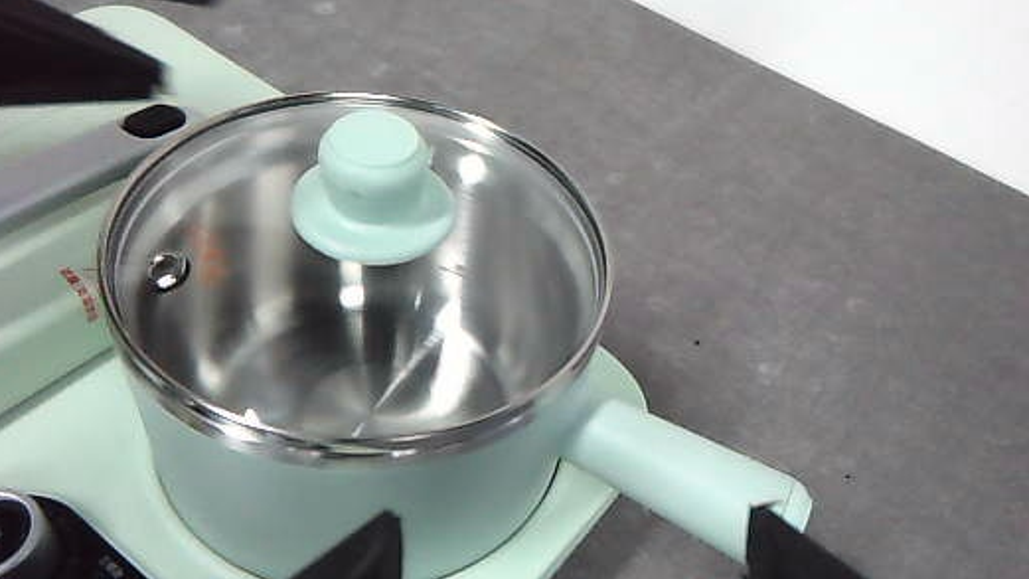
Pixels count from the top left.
**Question:** Do you know how wide the lid located at <344, 273> is, in cm?
**Answer:** ~15.4 centimetres

**Question:** So how far away from us is the lid located at <344, 273> in this picture, in cm?
**Answer:** ~28.1 centimetres

**Question:** what is distance of the pot to the camera
(in cm)
**Answer:** ~26.6 centimetres

